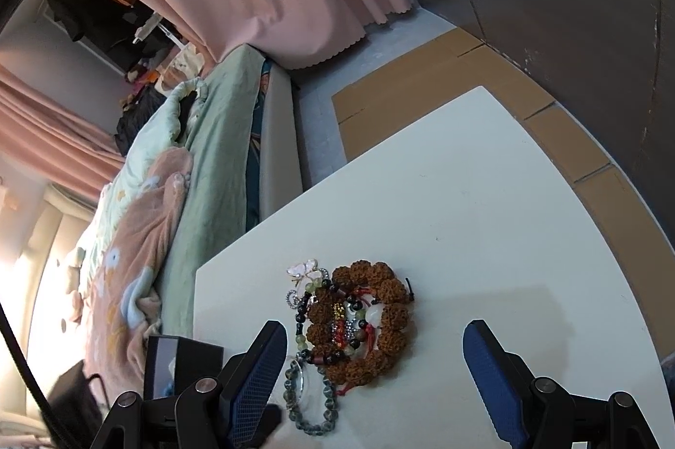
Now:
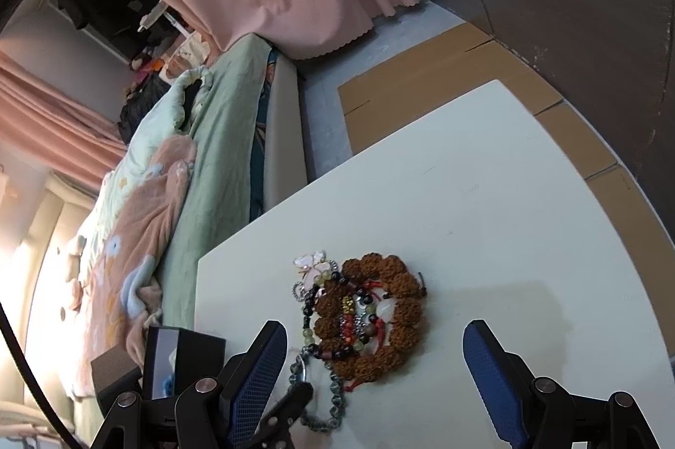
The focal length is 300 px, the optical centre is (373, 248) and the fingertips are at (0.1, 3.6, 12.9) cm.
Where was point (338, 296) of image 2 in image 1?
[329, 303]
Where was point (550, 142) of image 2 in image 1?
[538, 149]
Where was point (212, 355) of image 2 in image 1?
[210, 363]
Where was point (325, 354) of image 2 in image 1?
[317, 359]
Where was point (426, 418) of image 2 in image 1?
[416, 420]
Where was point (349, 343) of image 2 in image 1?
[340, 348]
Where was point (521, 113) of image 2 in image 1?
[508, 119]
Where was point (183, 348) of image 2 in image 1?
[182, 357]
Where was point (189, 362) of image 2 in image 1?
[188, 370]
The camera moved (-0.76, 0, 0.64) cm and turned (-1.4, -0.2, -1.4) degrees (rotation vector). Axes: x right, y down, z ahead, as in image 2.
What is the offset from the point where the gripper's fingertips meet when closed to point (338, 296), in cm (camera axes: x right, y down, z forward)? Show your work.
In image 1: (329, 303)
Lens distortion: small
With the camera's turn undone = (329, 303) rotated by (1.4, 0.2, 1.4) degrees = (329, 294)
Disparity in x = 329 - 338 = -9 px, too small to triangulate
Depth: about 22.1 cm
Right of the camera = (x - centre x) * depth / focal length = (338 - 373) * 22.1 / 300 = -2.6 cm
Down from the camera = (y - centre y) * depth / focal length = (296 - 248) * 22.1 / 300 = 3.5 cm
From the fingertips = (right, down, depth) - fingertips = (-2.6, 3.5, 22.1) - (0.1, 3.6, 12.9) = (-2.7, -0.1, 9.2) cm
Between the fingers? no
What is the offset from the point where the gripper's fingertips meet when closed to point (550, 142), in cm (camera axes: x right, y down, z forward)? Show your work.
In image 1: (538, 149)
Lens distortion: too large to triangulate
Depth: about 18.3 cm
Right of the camera: about 13.2 cm
Down from the camera: about -7.8 cm
From the fingertips = (right, down, depth) - fingertips = (13.2, -7.8, 18.3) - (0.1, 3.6, 12.9) = (13.1, -11.4, 5.4) cm
Between the fingers? no
